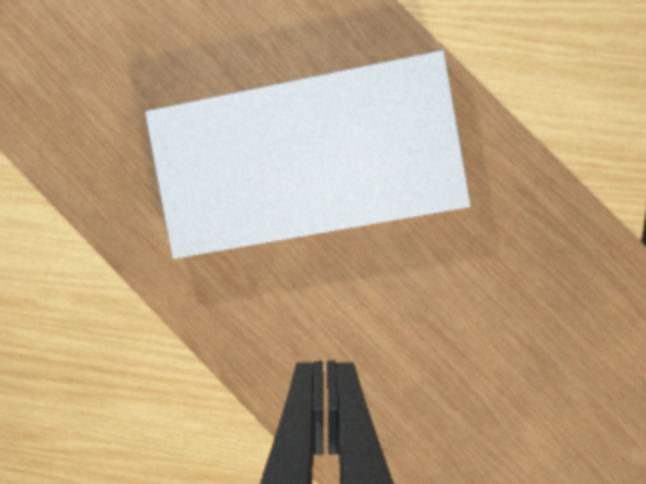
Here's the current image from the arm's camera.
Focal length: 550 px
Which ways, and how much each, should the gripper shift so its fingertips land on the box near x=309, y=156? Answer in a sentence.

Your fingertips get to the box near x=309, y=156 if you move the hand 10 millimeters to the left, 16 millimeters up and 257 millimeters forward.

gripper pushed 140 millimeters where it points... still short of the point at x=151, y=197? (Y/N)

Y

Operator check: the point at x=151, y=197 left or right of TCP? Answer in a sentence.

With the gripper as reference, the point at x=151, y=197 sits to the left.

